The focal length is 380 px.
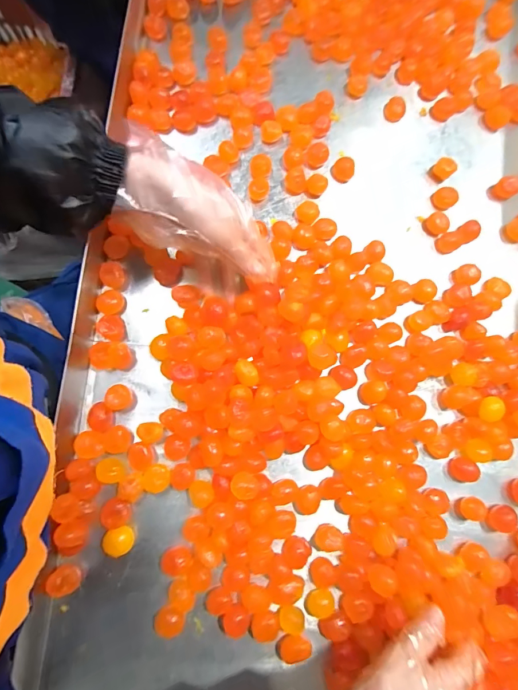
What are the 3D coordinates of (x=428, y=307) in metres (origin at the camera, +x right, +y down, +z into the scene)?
(0.185, -0.041, 0.408)

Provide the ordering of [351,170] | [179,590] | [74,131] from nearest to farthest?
[74,131], [179,590], [351,170]

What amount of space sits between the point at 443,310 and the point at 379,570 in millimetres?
264

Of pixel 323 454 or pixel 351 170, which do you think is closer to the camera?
pixel 323 454

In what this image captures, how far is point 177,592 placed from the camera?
35.5cm

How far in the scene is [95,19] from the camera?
22.03 inches

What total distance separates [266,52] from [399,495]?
1.718ft

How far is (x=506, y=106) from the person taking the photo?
0.44 meters

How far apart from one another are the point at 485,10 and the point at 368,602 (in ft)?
2.29

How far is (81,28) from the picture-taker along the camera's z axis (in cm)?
56.8

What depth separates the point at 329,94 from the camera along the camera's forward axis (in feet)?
1.44

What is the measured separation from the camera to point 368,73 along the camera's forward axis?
44.9 cm

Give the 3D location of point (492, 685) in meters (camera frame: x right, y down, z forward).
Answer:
(0.205, 0.298, 0.337)

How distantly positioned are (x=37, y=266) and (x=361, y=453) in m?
0.67

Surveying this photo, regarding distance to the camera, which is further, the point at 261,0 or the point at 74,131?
the point at 261,0

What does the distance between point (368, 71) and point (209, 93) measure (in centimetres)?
19.7

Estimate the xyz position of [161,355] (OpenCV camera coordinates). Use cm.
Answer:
(-9.9, 1.0, 38.7)

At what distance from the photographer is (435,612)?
0.33 m

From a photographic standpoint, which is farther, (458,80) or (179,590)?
(458,80)

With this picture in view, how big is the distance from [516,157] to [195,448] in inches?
21.21

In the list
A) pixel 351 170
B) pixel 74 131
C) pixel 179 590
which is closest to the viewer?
pixel 74 131

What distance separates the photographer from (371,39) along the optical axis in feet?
1.48

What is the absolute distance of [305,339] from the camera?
38.3 centimetres
